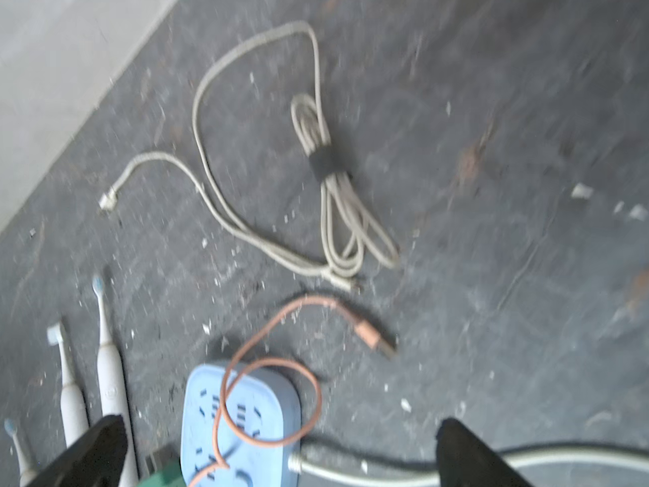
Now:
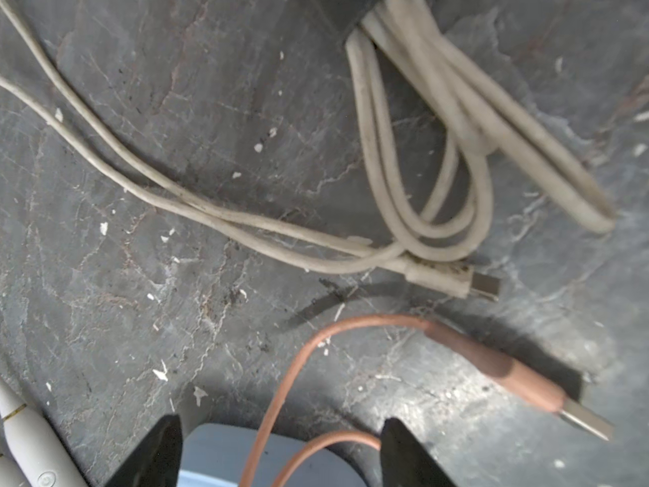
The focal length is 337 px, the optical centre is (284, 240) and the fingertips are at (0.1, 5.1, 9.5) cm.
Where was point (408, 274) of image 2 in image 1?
[331, 280]
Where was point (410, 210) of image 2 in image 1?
[334, 250]
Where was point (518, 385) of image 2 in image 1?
[362, 330]
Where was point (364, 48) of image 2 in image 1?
[326, 191]
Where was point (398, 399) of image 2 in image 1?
[323, 350]
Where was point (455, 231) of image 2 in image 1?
[350, 264]
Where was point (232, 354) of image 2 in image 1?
[249, 319]
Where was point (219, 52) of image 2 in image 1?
[279, 180]
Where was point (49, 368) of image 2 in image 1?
[138, 321]
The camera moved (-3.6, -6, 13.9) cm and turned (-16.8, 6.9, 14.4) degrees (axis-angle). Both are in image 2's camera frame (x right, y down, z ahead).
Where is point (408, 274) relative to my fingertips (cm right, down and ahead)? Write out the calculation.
Same point in image 1: (331, 280)
Lens distortion: small
Without the rotation = (331, 280) rotated by (16.8, -6.9, -14.4) degrees = (287, 173)
Parallax in x = 287 - 408 = -121 px
Pixels from centre = 287 - 284 = 3 px
Depth = (focal length * move right - pixels from centre * move ahead) / parallax = (337 * (-3.6) - 3 * 13.9) / (-121) = (-1213.2 - 41.7) / (-121) = -1254.9 / (-121) = 10.4 cm
Right of the camera = (x - centre x) * depth / focal length = (408 - 284) * 10.4 / 337 = 3.8 cm
Down from the camera = (y - centre y) * depth / focal length = (274 - 240) * 10.4 / 337 = 1.0 cm
From the fingertips = (right, down, depth) - fingertips = (3.8, 1.0, 10.4) - (0.1, 5.1, 9.5) = (3.7, -4.1, 0.9) cm
Is that point where the fingertips would close? no
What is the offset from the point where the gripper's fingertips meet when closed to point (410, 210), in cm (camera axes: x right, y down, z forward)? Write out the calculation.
Same point in image 1: (334, 250)
Lens distortion: small
Without the rotation = (334, 250) rotated by (16.8, -6.9, -14.4) degrees = (283, 142)
Parallax in x = 283 - 410 = -127 px
Pixels from centre = 283 - 284 = -1 px
Depth = (focal length * move right - pixels from centre * move ahead) / parallax = (337 * (-3.6) - (-1) * 13.9) / (-127) = (-1213.2 - (-13.9)) / (-127) = -1199.3 / (-127) = 9.4 cm
Right of the camera = (x - centre x) * depth / focal length = (410 - 284) * 9.4 / 337 = 3.5 cm
Down from the camera = (y - centre y) * depth / focal length = (210 - 240) * 9.4 / 337 = -0.8 cm
From the fingertips = (right, down, depth) - fingertips = (3.5, -0.8, 9.4) - (0.1, 5.1, 9.5) = (3.4, -5.9, -0.1) cm
Is that point where the fingertips would close? no
